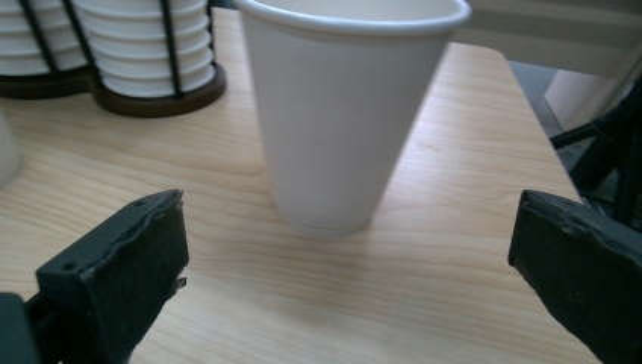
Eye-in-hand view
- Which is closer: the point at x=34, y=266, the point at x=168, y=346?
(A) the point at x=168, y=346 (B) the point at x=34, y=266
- A
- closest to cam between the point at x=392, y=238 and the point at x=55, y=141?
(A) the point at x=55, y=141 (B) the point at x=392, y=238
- B
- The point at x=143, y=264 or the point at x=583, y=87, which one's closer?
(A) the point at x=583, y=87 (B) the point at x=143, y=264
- B
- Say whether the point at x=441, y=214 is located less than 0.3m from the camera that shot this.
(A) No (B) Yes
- B
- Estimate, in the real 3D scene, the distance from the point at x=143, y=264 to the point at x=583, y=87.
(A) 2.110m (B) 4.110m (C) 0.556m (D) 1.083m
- A
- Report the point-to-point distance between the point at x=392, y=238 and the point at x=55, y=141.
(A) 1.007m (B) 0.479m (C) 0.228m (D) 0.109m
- C
